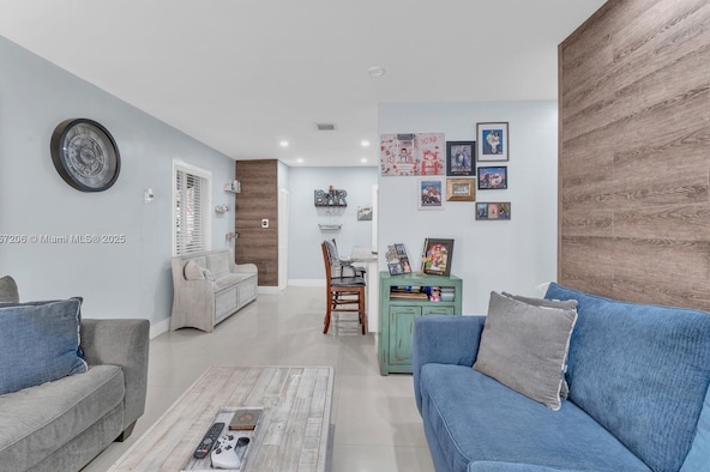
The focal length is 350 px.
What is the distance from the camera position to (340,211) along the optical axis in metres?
7.33

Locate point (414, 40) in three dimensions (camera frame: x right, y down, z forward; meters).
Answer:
(0.40, -1.33, 2.35)

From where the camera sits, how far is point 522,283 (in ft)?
11.2

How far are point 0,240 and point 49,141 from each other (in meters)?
0.84

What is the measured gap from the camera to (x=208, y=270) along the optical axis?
4.69 metres

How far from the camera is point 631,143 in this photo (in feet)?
5.77

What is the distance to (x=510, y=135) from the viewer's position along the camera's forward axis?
339 cm

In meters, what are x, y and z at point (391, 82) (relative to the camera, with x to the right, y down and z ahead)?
(0.32, -1.33, 2.99)

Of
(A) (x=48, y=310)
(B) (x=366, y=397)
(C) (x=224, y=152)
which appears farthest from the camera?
(C) (x=224, y=152)

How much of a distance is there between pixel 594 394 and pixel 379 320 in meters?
1.90

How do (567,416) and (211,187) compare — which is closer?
(567,416)

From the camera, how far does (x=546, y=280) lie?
338cm

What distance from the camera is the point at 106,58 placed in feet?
8.59

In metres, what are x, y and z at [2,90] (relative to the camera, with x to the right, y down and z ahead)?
(-2.40, -0.99, 2.36)

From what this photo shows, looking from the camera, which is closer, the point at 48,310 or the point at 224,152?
the point at 48,310

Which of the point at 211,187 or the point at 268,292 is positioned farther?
the point at 268,292

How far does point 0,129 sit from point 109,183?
97 centimetres

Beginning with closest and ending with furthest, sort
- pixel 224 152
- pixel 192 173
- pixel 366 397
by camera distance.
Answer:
pixel 366 397 < pixel 192 173 < pixel 224 152

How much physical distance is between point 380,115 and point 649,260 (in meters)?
2.53

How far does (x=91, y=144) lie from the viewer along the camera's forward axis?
3103 millimetres

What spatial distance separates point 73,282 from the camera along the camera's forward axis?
9.59ft

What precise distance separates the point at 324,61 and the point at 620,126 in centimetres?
197

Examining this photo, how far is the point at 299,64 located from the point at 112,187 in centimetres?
223
